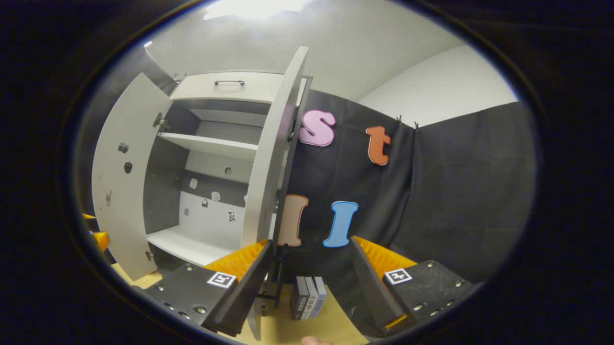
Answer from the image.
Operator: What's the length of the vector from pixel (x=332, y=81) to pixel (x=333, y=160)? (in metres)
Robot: roughly 1.529 m
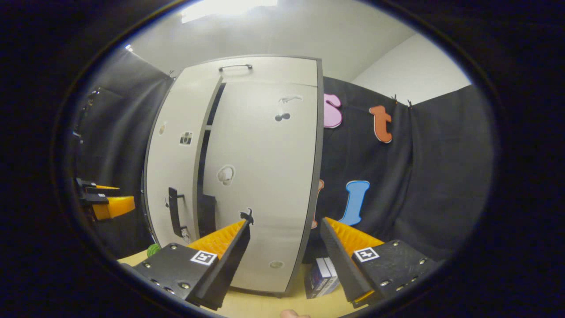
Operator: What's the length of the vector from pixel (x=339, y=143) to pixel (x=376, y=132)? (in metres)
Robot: roughly 0.272 m
